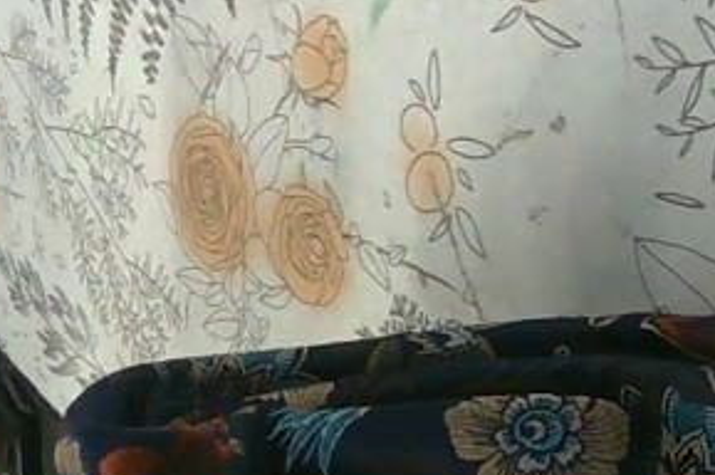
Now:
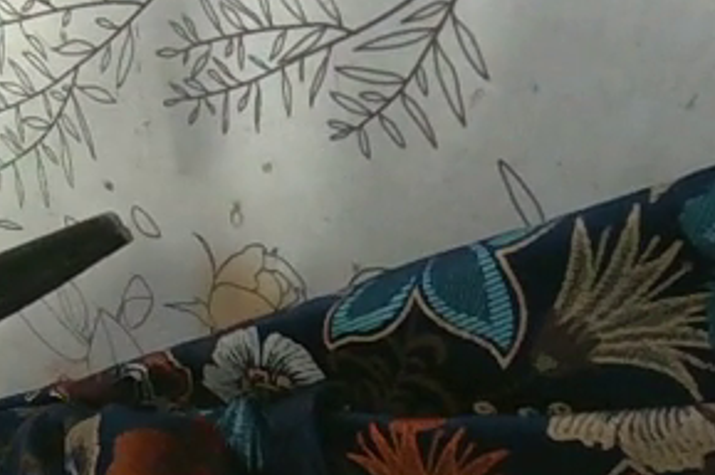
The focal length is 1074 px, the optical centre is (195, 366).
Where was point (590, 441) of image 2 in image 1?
moved
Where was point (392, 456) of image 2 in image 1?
moved
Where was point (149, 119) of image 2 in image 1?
out of view
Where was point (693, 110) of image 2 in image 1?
out of view
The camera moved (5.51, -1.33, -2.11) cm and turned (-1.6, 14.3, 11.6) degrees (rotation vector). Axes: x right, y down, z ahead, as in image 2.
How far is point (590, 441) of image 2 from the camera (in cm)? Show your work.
In image 1: it moved, so can't triangulate
Estimated depth: about 10.5 cm
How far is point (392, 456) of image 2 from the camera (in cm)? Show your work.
In image 1: it moved, so can't triangulate
Estimated depth: about 11.9 cm
